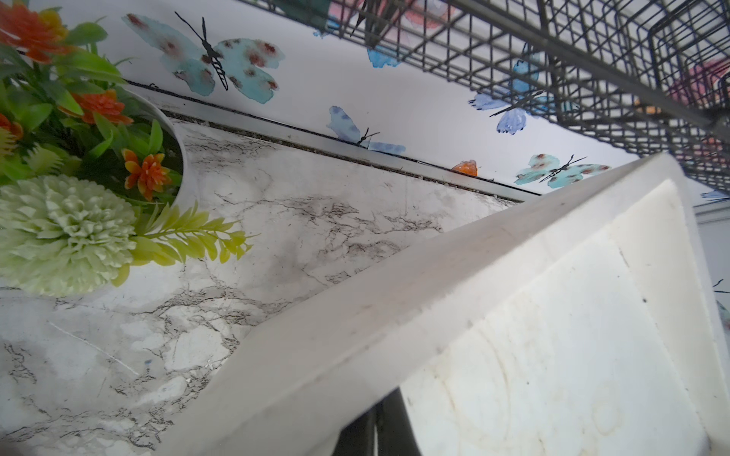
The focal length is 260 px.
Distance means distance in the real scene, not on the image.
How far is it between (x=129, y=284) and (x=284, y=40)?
262 mm

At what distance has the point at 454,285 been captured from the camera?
2.71 inches

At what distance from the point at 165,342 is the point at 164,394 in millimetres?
44

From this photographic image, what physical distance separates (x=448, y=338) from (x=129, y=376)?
1.010 feet

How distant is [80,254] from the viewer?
132 mm

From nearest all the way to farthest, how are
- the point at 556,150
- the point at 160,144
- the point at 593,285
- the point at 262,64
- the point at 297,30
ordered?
the point at 593,285, the point at 160,144, the point at 297,30, the point at 262,64, the point at 556,150

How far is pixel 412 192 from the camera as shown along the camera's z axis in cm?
36.1

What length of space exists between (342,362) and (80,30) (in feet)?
0.675

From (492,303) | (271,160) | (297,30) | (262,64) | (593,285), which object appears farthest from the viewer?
(271,160)

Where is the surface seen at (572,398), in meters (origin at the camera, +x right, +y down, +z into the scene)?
(0.096, 0.073, 0.121)

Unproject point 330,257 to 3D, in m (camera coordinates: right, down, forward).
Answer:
(-0.046, 0.028, 0.309)

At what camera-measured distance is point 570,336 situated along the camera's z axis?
125 mm

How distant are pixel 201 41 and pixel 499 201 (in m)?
0.425

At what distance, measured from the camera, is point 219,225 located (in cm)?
18.6

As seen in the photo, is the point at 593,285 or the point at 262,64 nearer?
the point at 593,285

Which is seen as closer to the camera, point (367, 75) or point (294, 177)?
point (367, 75)

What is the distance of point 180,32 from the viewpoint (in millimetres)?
237

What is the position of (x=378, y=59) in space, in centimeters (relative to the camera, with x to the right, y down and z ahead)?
(0.9, -15.6, 24.5)

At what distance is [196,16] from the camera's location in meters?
0.224

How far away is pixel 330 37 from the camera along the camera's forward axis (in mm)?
231

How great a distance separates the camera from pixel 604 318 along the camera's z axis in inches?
5.32

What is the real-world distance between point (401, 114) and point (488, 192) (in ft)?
0.653

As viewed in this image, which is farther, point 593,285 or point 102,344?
point 102,344
